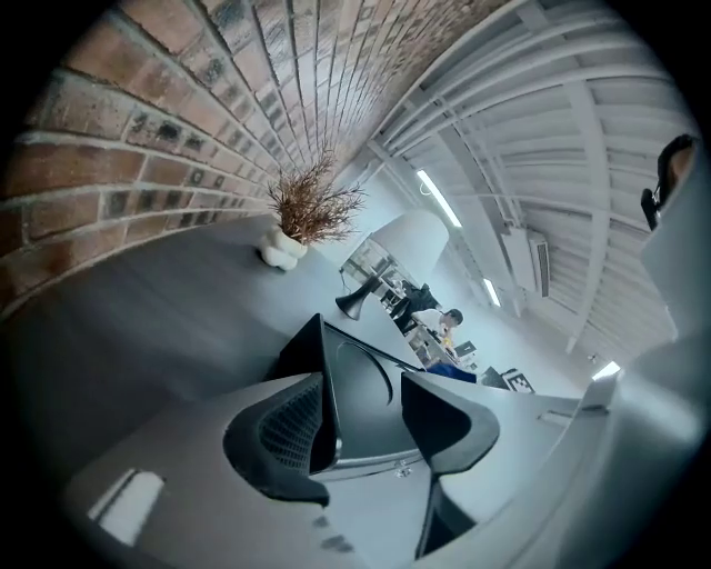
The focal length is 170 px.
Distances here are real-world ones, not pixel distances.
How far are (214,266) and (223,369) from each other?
0.573 feet

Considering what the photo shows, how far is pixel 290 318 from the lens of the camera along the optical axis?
27.8cm

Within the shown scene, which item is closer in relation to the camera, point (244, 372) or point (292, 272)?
point (244, 372)

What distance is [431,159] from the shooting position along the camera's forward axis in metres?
2.220

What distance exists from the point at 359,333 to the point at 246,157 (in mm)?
615

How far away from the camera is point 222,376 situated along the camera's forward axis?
0.122 metres

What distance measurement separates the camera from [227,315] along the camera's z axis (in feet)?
0.587

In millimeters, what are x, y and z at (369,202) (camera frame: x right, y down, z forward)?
(211, -1720, 3247)

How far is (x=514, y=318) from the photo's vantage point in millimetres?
3194

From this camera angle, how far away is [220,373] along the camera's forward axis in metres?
0.122

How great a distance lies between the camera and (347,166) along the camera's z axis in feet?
9.533

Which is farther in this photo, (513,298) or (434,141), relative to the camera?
(513,298)

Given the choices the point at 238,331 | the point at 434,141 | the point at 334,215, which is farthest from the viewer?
the point at 434,141

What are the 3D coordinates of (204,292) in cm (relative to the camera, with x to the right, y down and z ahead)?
(-19.9, 0.9, 17.2)

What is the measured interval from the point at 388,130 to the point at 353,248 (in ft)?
7.717

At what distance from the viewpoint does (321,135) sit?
69.8cm

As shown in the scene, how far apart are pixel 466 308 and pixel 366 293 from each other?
4658mm

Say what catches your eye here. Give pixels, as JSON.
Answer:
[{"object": "tray", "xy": [362, 399]}]
